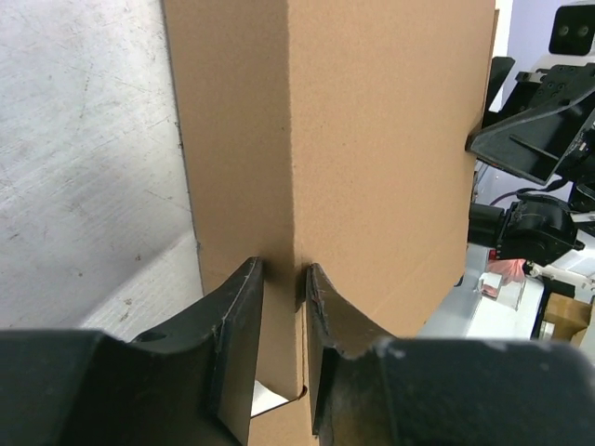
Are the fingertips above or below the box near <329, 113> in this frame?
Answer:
below
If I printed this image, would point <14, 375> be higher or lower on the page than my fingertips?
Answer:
lower
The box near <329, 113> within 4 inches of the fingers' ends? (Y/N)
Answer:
Y
